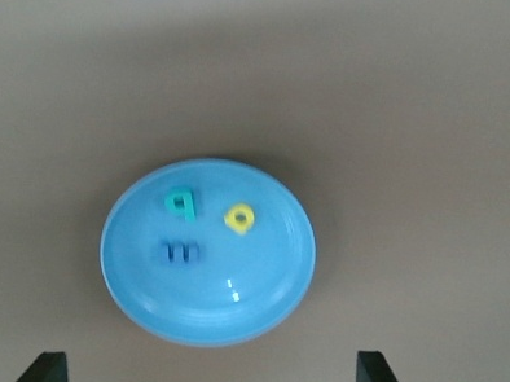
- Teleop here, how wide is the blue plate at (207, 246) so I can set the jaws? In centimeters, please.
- Roughly 19.6 centimeters
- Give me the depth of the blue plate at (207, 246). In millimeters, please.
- Roughly 482 millimeters
